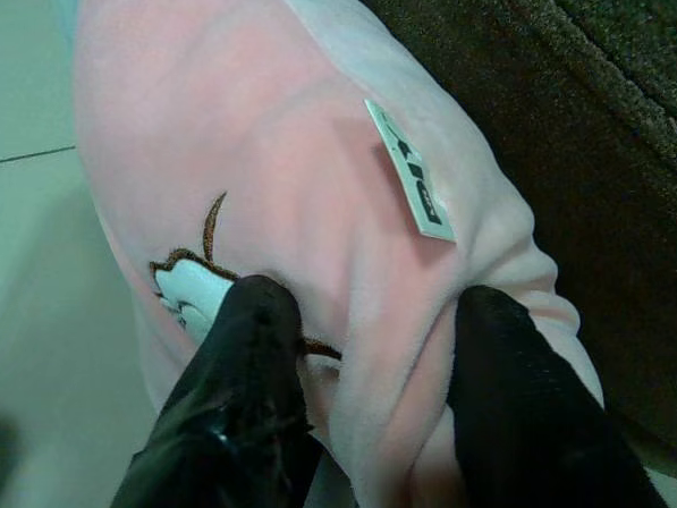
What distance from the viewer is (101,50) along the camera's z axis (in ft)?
0.466

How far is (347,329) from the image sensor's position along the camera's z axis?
0.084 m

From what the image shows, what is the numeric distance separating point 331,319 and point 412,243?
21mm

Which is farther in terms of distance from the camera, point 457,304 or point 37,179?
point 37,179

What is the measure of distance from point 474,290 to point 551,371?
2.3cm

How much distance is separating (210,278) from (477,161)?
0.224ft

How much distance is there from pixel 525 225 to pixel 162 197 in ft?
0.302

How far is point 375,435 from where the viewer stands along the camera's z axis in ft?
0.257

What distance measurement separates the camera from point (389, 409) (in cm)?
7.8

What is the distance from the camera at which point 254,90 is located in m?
0.111

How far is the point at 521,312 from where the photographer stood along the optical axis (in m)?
0.081

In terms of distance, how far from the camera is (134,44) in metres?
0.135

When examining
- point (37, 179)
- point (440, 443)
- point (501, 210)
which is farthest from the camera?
point (37, 179)

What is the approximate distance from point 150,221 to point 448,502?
100 millimetres

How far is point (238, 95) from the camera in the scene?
0.368 feet

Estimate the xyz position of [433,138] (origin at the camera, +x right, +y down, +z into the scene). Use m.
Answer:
(0.020, -0.024, 0.097)

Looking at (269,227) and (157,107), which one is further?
(157,107)

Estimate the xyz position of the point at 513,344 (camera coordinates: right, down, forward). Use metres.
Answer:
(0.027, 0.014, 0.072)

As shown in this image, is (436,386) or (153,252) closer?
(436,386)

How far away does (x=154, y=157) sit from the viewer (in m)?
0.125

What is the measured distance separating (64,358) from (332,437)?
440mm

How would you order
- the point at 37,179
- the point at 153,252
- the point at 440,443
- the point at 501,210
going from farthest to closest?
the point at 37,179 > the point at 153,252 > the point at 501,210 > the point at 440,443

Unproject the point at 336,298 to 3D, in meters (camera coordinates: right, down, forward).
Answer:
(0.000, 0.008, 0.086)
